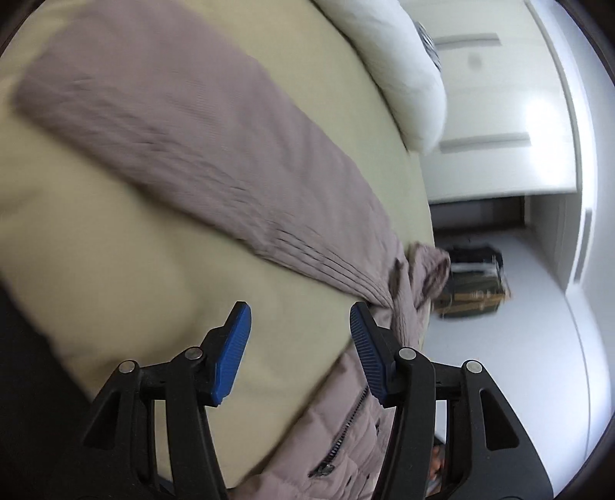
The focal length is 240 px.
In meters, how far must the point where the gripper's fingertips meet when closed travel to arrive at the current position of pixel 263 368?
0.07

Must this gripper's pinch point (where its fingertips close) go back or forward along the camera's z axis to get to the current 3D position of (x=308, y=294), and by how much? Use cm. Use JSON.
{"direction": "forward", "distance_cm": 9.1}

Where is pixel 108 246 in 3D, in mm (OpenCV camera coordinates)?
(-86, -1, 78)

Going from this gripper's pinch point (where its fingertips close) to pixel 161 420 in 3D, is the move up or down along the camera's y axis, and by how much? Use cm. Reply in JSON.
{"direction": "down", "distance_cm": 6.0}

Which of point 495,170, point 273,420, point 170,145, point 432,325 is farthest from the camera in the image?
point 432,325

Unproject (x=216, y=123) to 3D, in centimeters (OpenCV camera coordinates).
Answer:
(-5.8, -8.3, 13.4)

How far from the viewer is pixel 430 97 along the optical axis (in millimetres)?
593

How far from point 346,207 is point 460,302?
265.7 centimetres

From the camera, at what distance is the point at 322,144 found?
0.24m

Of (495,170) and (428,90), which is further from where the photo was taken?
(495,170)

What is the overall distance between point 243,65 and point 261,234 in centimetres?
14.0

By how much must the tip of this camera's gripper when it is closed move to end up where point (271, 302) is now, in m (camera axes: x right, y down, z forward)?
(-0.024, 0.005, 0.045)

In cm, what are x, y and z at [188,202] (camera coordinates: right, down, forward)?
(-6.2, -2.5, 11.5)

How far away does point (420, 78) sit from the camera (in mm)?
525

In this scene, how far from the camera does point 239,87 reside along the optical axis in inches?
5.83

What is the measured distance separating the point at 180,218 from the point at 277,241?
3.11 inches

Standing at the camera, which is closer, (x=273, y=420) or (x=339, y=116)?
(x=273, y=420)

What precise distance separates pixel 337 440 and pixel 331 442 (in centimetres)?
1.1

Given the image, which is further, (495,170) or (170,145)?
(495,170)

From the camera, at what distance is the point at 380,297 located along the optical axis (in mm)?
345

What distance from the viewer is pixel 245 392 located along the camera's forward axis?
0.477 feet

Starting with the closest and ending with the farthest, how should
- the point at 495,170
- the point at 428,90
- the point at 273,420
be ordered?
the point at 273,420
the point at 428,90
the point at 495,170

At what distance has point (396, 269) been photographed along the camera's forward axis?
430 millimetres

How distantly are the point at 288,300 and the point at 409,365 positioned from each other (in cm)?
13.3

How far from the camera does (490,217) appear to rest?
10.965 feet

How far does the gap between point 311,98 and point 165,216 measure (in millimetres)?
239

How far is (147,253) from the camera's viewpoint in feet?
0.32
